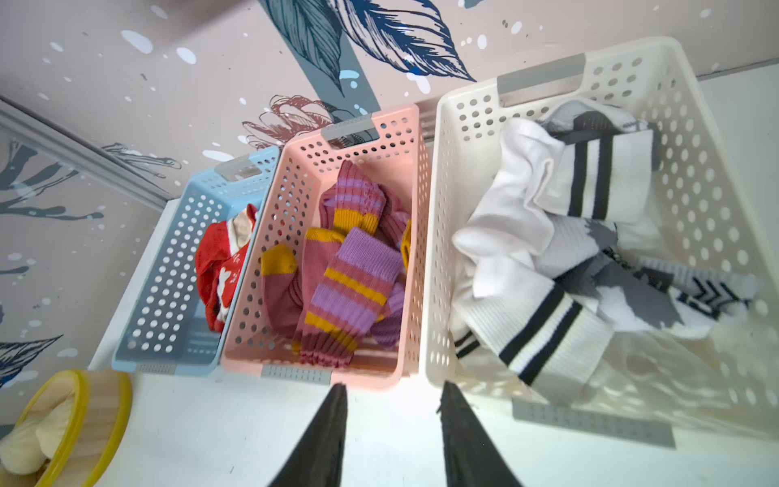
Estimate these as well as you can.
What is the distance between the camera and the white perforated basket seen at 694,169 in centimeters? approx. 20 cm
what's the in-plane offset to the white perforated basket seen at 694,169 from the tool tip's line
(in centimeters) right by 22 cm; up by 4 cm
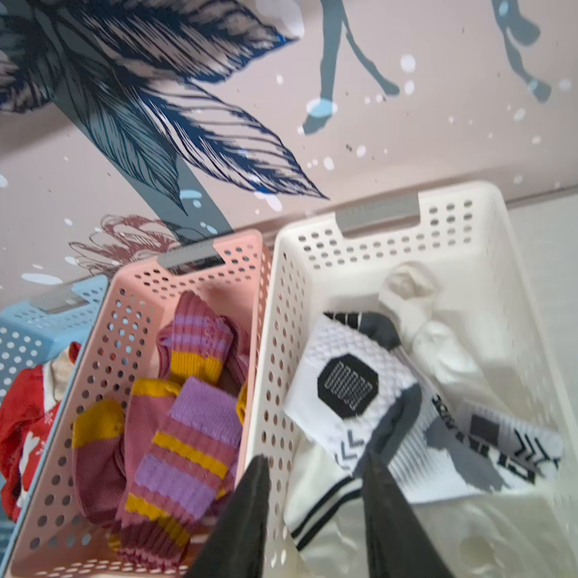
What is the distance between the camera and the pink basket seen at 128,320 in centimeters? approx. 41 cm
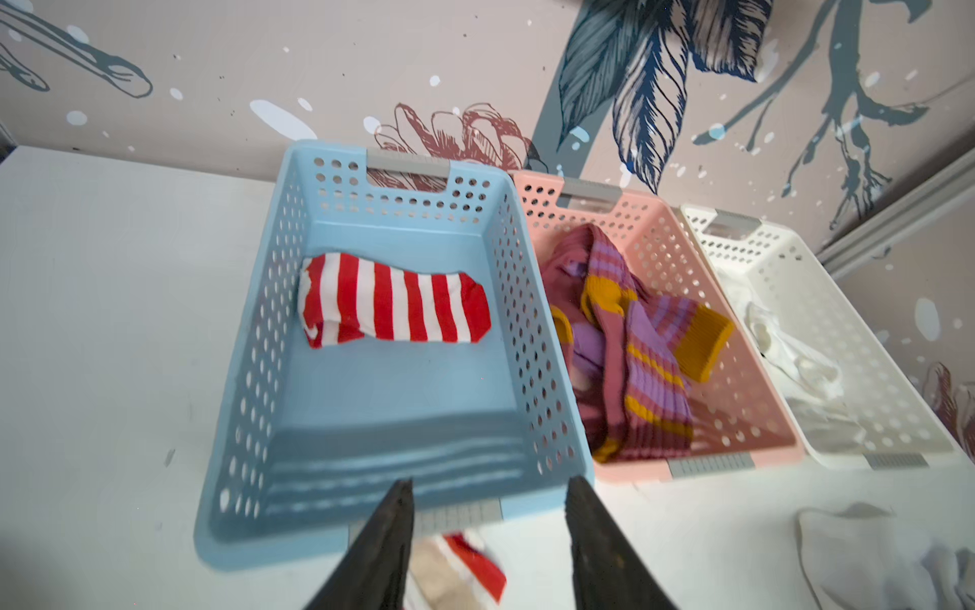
What is the distance between the camera and the light-blue basket seen at 368,402 in centimeters? approx. 28 cm
